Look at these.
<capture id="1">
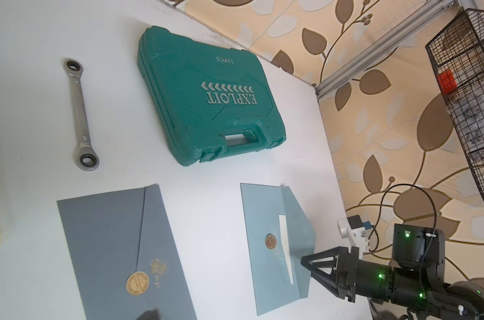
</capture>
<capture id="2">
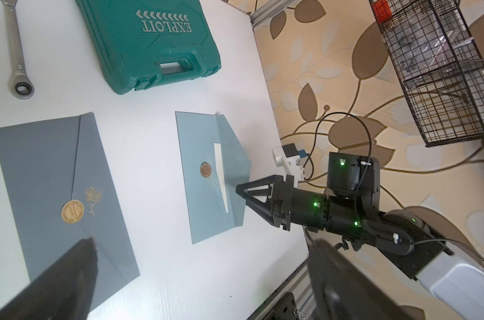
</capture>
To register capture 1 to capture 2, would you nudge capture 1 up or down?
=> up
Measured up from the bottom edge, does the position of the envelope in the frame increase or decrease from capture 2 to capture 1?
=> decrease
